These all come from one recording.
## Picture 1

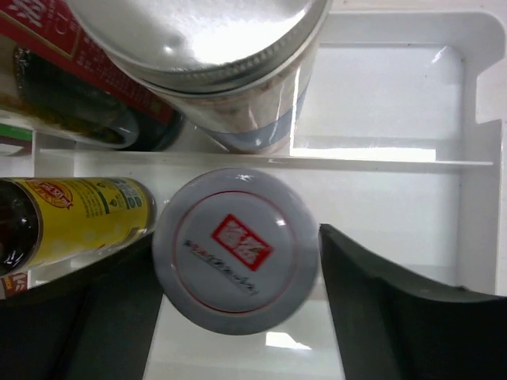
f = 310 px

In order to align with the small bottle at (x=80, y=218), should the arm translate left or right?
Left.
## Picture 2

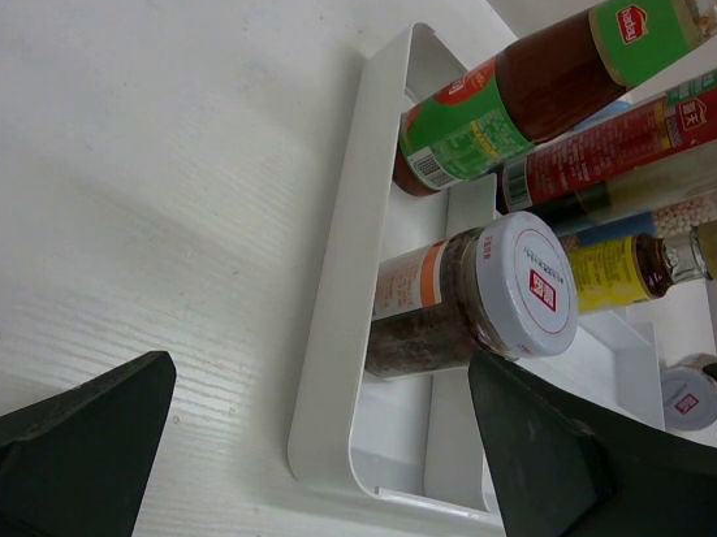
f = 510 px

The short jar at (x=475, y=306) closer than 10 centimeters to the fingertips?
Yes.
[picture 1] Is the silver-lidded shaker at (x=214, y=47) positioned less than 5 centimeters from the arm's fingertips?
No.
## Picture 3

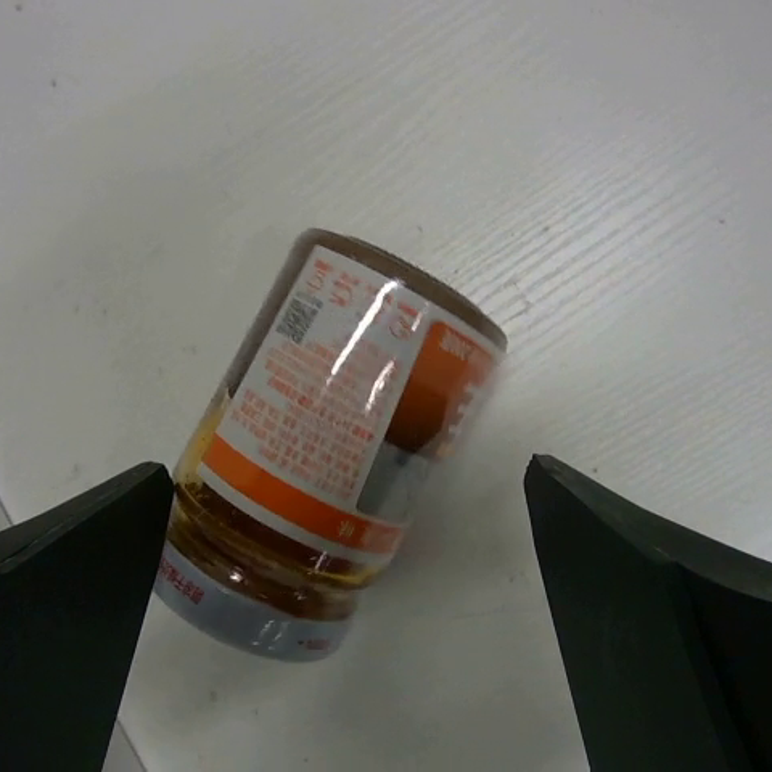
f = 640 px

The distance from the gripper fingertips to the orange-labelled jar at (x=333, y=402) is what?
1.9 centimeters.
